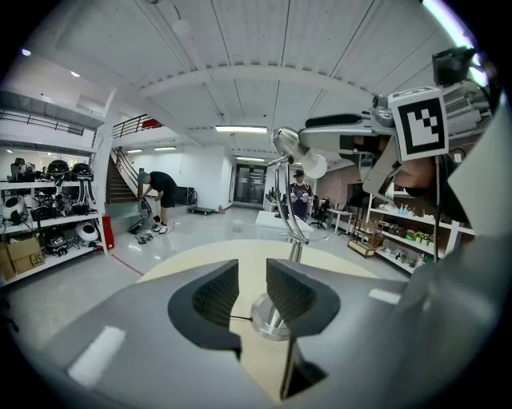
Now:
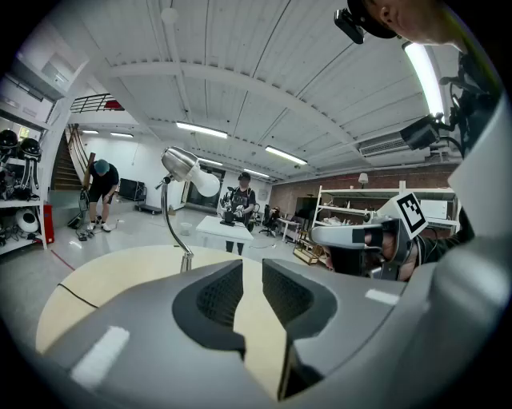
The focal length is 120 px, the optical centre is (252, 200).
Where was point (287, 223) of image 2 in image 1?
[339, 213]
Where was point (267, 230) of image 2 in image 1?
[317, 222]
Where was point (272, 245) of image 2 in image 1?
[324, 238]
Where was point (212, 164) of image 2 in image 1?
[254, 162]
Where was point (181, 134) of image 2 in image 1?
[221, 137]
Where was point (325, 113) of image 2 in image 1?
[363, 88]
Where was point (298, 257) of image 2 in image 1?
[352, 250]
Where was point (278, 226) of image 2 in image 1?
[328, 217]
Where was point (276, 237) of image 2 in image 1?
[327, 230]
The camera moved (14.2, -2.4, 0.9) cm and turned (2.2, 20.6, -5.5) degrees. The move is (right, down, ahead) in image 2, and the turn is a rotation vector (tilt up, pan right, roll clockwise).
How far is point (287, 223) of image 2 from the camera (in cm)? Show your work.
In image 1: (339, 213)
Lens distortion: too large to triangulate
Estimated depth ≈ 429.5 cm
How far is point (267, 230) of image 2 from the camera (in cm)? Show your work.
In image 1: (317, 222)
Lens distortion: too large to triangulate
Estimated depth ≈ 470.7 cm
